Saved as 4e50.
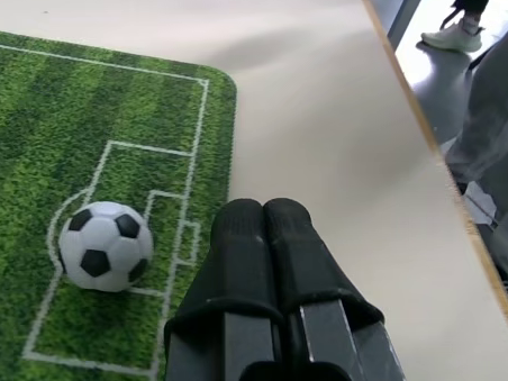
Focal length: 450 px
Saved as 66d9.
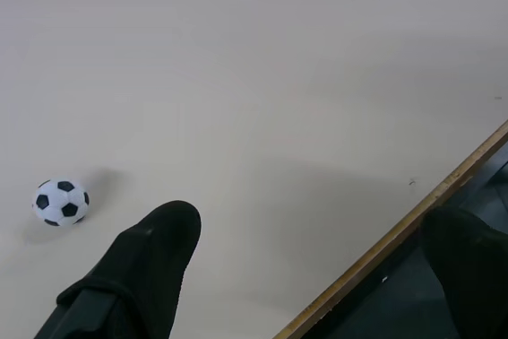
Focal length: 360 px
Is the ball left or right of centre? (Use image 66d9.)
Left.
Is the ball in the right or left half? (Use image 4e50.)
Left.
